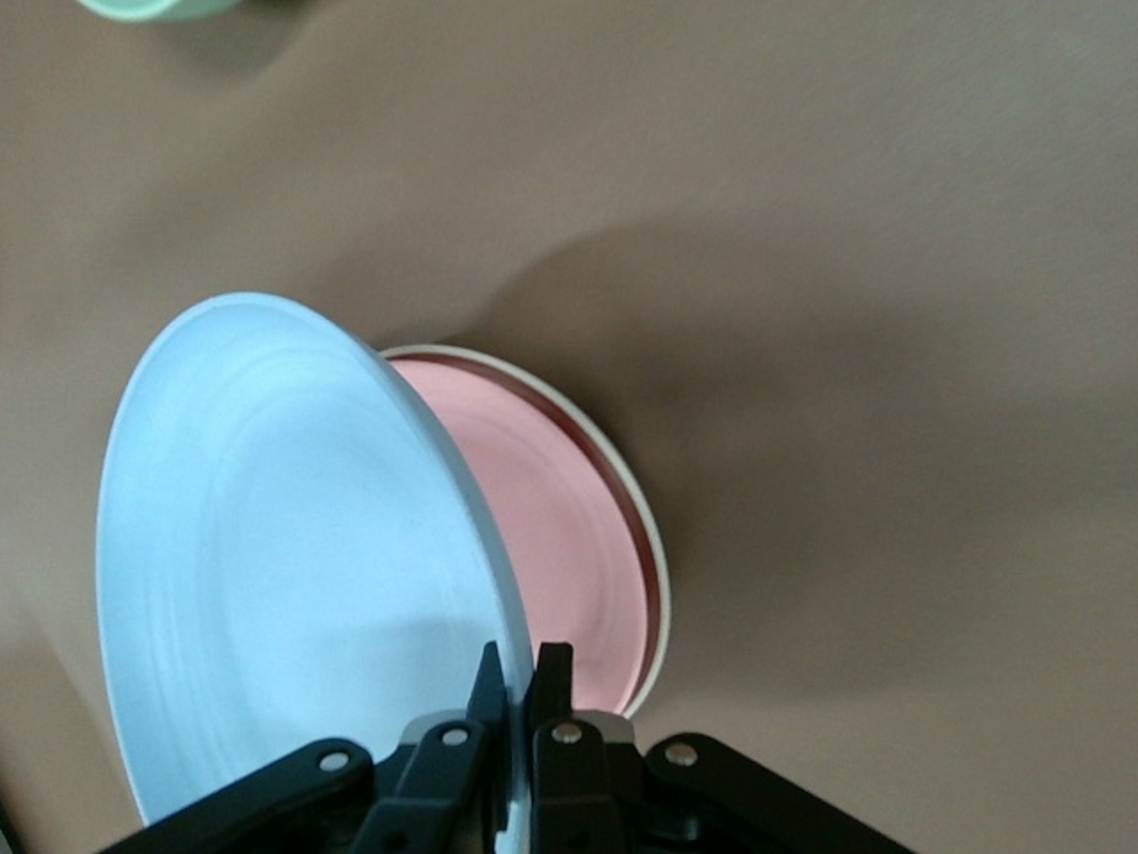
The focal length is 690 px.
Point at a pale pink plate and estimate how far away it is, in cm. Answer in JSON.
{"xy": [566, 502], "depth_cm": 27.2}
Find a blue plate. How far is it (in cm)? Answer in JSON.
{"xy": [306, 579], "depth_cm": 22.4}
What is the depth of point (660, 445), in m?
0.278
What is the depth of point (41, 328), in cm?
43.4
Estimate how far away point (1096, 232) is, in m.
0.204
